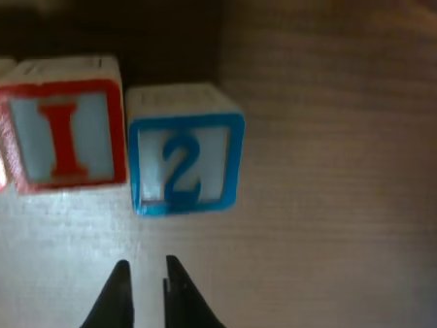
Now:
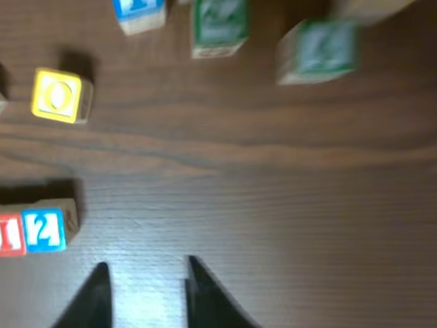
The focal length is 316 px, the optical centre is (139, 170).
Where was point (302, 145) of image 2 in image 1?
out of view
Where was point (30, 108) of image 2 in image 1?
out of view
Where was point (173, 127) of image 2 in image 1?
out of view
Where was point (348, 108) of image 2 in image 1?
out of view
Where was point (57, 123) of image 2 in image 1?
out of view
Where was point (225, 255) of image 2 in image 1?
[398, 191]
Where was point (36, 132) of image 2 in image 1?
out of view
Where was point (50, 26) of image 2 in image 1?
out of view
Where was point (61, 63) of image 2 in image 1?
out of view
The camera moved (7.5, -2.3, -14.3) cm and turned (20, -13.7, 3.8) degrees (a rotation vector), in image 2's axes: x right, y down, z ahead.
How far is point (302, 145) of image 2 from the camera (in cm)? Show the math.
Match in image 1: out of view, so can't triangulate
Estimated depth ≈ 21.9 cm
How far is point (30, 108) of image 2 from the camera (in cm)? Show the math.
Match in image 1: out of view, so can't triangulate
Estimated depth ≈ 24.0 cm
